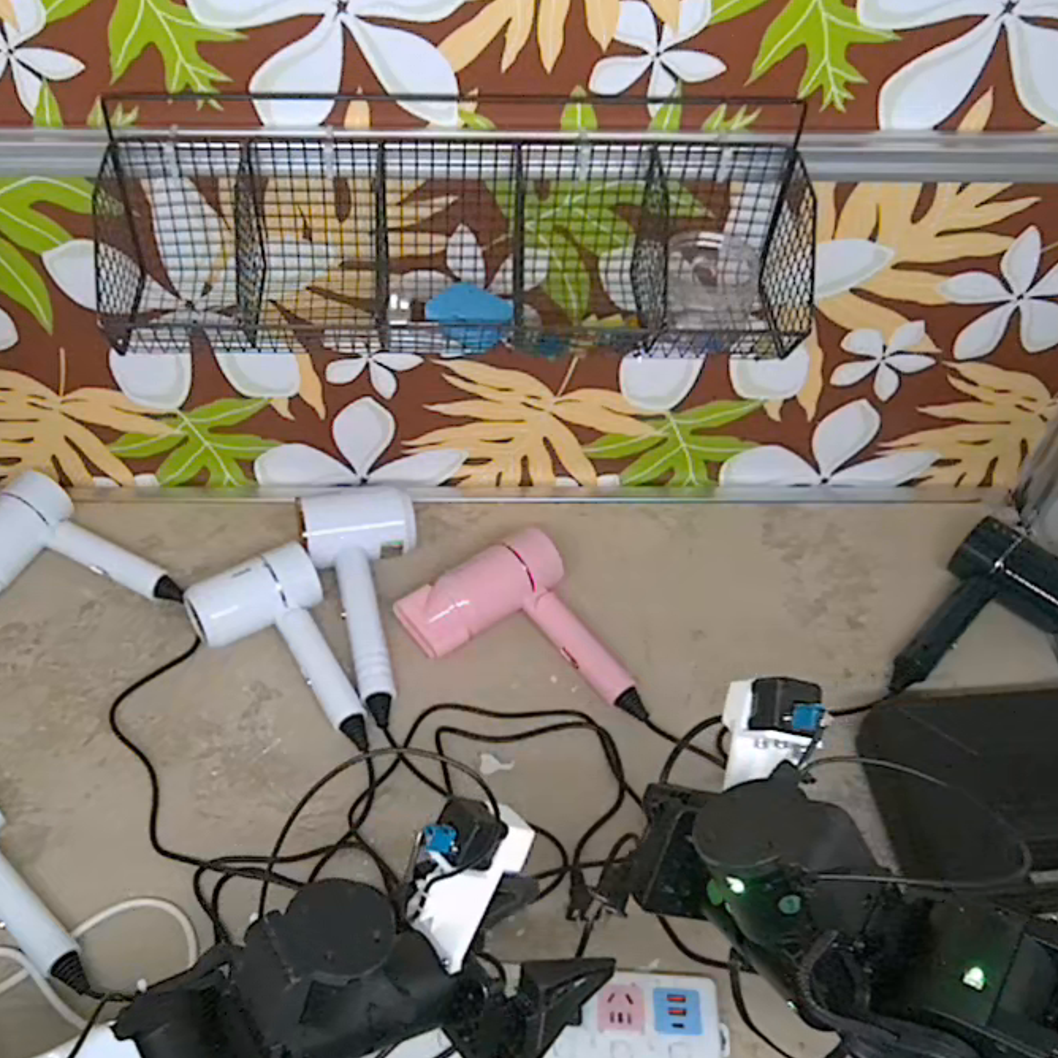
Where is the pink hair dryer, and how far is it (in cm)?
(512, 578), 109.4 cm
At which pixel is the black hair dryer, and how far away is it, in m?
(998, 558), 1.110 m
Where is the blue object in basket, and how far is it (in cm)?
(477, 317), 96.0 cm
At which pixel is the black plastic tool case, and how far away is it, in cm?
(1031, 803), 93.1 cm
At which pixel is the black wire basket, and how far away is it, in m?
(566, 228), 0.995 m
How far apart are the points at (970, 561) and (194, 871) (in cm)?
78.6
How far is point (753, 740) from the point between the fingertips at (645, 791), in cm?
11.0
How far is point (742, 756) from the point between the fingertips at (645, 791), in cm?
11.0
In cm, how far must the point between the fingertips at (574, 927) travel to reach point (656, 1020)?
18.3
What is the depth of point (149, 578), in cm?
113.0
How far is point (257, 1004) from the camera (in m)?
0.579
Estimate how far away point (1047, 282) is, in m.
1.072
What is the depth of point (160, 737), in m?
1.046
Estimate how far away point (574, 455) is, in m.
1.239
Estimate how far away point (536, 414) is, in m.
1.189
